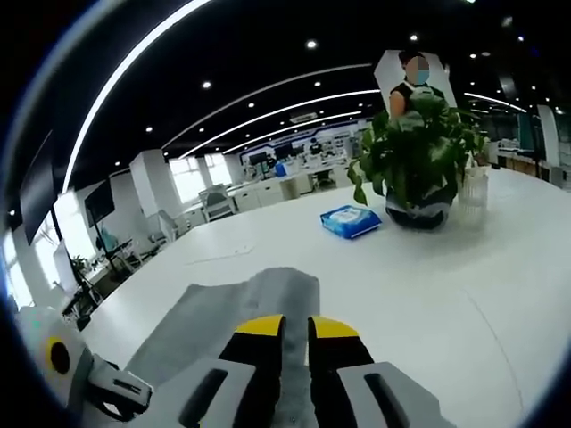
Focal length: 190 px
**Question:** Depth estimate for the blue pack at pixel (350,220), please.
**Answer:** 0.47 metres

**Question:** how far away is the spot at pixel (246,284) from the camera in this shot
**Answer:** 0.36 metres

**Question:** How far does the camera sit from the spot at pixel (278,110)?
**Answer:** 4.25 metres

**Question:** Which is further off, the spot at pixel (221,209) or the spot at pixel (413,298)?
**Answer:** the spot at pixel (221,209)

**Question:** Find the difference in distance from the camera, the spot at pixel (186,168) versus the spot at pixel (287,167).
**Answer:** 1.87 metres

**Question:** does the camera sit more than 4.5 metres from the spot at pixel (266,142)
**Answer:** yes

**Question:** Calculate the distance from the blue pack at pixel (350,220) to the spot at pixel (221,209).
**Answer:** 2.71 metres

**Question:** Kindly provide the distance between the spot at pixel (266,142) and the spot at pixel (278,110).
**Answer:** 1.49 metres

